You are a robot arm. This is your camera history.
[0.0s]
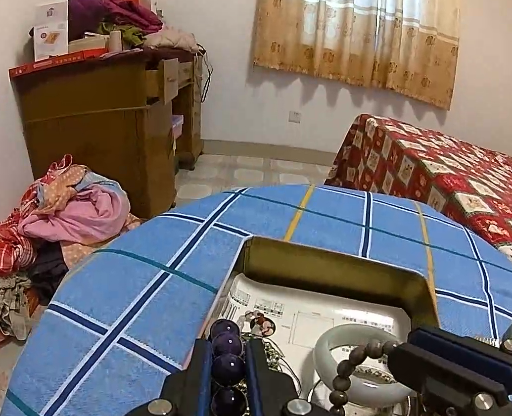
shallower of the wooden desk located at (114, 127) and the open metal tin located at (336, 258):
The open metal tin.
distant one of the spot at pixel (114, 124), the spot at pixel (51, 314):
The spot at pixel (114, 124).
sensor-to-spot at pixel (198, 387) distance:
8 cm.
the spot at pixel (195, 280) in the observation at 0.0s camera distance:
23 cm.
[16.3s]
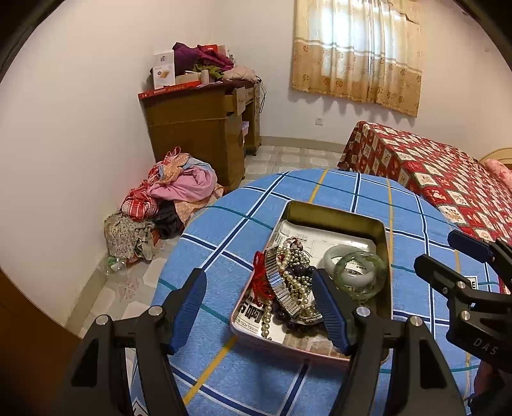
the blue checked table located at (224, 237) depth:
27 cm.
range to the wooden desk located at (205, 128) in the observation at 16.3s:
104 cm.
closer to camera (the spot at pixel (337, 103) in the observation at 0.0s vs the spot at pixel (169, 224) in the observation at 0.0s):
The spot at pixel (169, 224) in the observation at 0.0s.
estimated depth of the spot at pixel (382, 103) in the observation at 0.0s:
203 cm.
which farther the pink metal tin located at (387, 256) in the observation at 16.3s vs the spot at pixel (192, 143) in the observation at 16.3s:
The spot at pixel (192, 143) in the observation at 16.3s.
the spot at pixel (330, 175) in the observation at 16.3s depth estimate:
41 cm.
